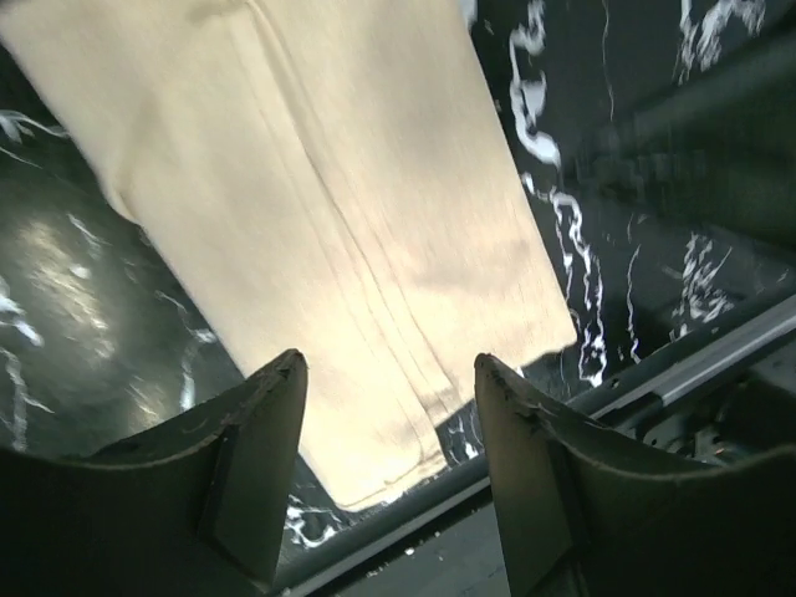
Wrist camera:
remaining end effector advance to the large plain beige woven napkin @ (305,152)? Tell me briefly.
Roughly 10.3 cm.
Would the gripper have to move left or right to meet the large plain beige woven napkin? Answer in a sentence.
The answer is left.
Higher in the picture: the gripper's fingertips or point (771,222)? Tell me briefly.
Point (771,222) is higher in the picture.
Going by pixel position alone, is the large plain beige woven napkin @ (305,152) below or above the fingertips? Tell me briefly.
The large plain beige woven napkin @ (305,152) appears above the fingertips in the image.
